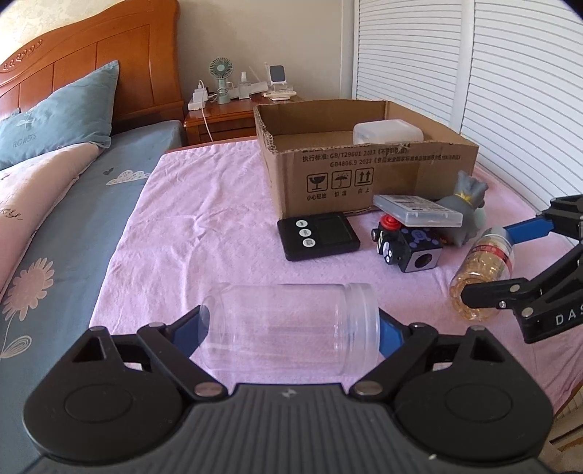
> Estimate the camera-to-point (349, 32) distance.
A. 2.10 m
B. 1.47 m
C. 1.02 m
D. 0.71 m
C. 1.02 m
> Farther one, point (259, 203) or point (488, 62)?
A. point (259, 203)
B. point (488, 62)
B. point (488, 62)
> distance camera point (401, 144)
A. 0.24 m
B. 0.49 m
A. 0.24 m
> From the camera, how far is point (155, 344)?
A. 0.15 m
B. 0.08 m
B. 0.08 m
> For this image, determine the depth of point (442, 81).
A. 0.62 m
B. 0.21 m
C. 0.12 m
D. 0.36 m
A. 0.62 m
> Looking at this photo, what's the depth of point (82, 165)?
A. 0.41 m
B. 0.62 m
B. 0.62 m
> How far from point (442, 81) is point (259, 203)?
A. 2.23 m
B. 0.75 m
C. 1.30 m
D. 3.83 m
B. 0.75 m
